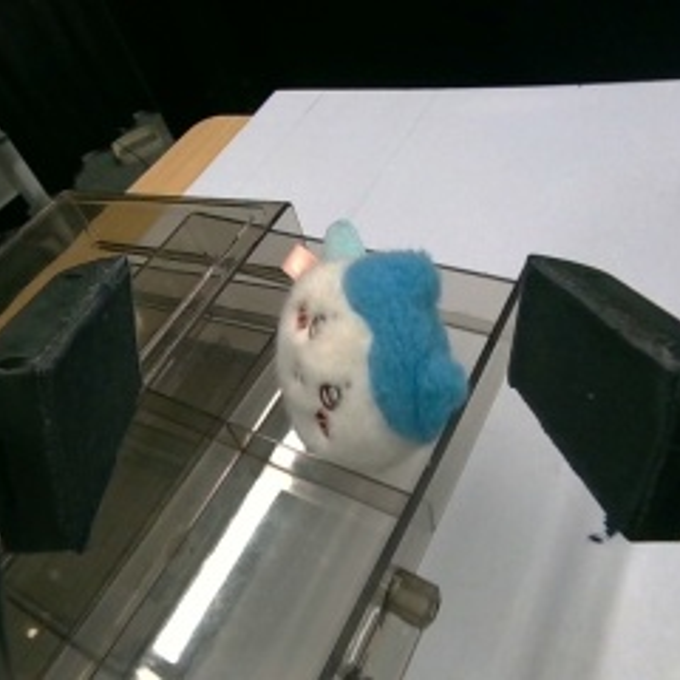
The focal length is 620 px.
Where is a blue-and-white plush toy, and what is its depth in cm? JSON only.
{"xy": [366, 358], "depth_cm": 16.2}
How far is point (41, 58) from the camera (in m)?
1.658
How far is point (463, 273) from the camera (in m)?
0.193
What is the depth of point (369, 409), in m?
0.162
